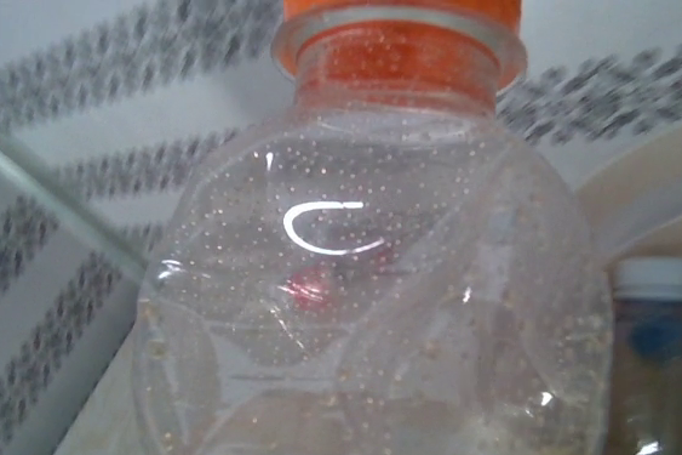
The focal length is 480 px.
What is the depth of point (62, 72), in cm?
51.9
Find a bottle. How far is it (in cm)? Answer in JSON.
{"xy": [666, 381], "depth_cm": 21.8}
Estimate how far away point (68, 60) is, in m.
0.499
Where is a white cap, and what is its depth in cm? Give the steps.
Pixel: (642, 278)
Endpoints: (657, 257), (657, 300)
Size in pixels = 300 - 257 = 43 px
Physical size ≈ 1.9 cm
Distance = focal length * physical size / size in pixels = 480 * 1.9 / 43 = 21.2 cm
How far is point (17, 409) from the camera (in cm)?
71.2
